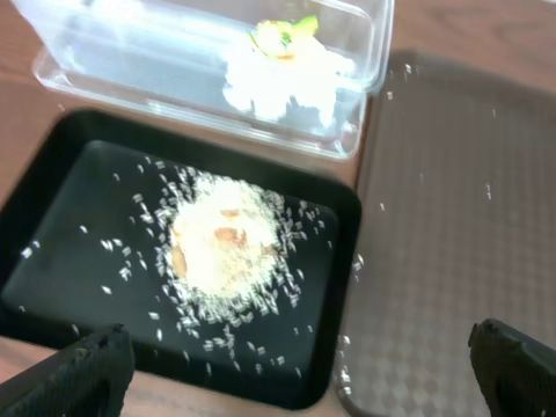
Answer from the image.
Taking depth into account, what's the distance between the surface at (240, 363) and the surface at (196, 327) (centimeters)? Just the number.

4.5

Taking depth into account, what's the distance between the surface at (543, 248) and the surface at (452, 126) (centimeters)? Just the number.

16.2

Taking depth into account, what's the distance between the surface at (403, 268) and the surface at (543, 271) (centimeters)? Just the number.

15.2

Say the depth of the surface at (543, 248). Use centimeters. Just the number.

37.2

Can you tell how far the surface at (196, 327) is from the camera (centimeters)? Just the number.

30.6

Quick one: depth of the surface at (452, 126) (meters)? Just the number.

0.417

